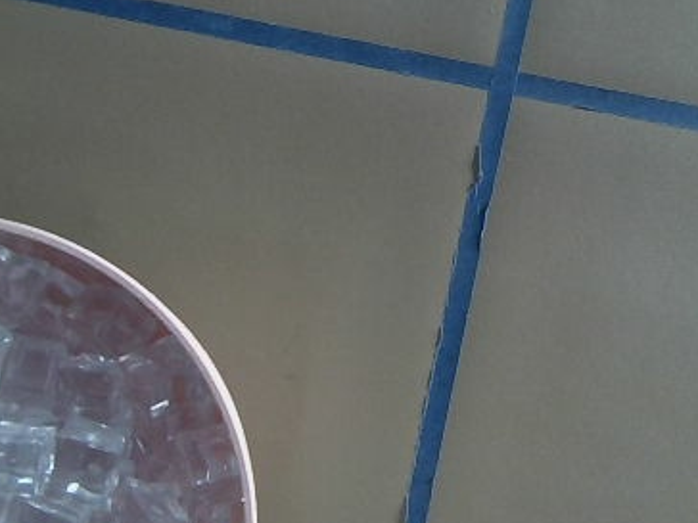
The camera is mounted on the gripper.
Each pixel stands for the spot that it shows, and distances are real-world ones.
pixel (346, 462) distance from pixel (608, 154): 17.0cm
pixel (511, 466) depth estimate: 36.9cm
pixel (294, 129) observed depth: 37.6cm
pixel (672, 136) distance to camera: 36.5cm
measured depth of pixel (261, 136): 37.7cm
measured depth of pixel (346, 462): 37.3cm
